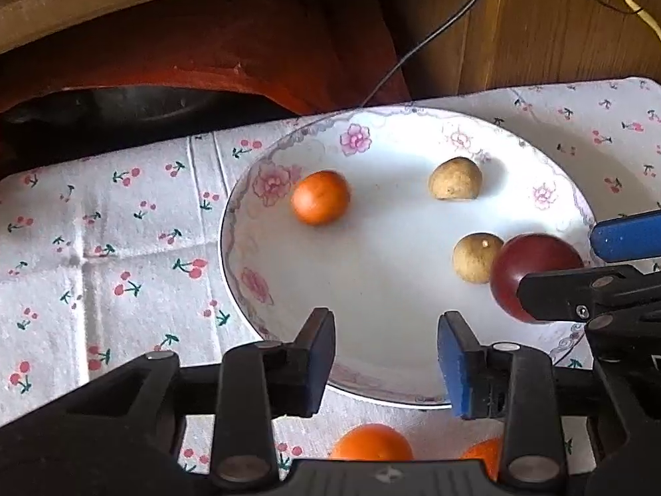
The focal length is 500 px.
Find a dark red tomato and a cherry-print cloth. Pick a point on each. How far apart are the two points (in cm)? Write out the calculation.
Dark red tomato: pixel (529, 253), depth ≈ 19.3 cm
Cherry-print cloth: pixel (86, 265), depth ≈ 23.3 cm
Gap across the image ≈ 22.2 cm
Depth gap = 23.3 − 19.3 = 4.0 cm
Straight-line distance = √(gap across the image² + depth gap²) = √(22.2² + 4.0²) = 22.6 cm
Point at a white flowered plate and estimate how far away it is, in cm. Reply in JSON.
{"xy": [378, 265], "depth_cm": 24.5}
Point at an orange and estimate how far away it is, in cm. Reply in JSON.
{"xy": [375, 442], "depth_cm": 16.1}
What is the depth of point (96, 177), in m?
0.276
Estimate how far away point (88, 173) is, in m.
0.278
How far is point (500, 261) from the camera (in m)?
0.201
